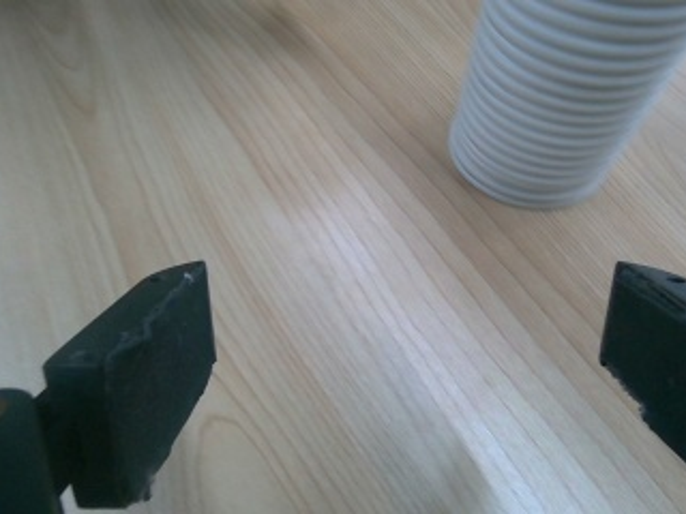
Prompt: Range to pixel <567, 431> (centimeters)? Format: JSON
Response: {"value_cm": 14.9}

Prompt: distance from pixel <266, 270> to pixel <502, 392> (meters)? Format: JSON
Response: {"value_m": 0.098}

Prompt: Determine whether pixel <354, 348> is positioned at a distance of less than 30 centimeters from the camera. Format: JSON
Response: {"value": true}

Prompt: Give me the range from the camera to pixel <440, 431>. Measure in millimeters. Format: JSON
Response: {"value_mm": 150}

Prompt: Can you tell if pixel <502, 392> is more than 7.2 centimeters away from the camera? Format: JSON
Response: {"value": true}

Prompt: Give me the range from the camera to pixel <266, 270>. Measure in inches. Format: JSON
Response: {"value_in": 7.3}

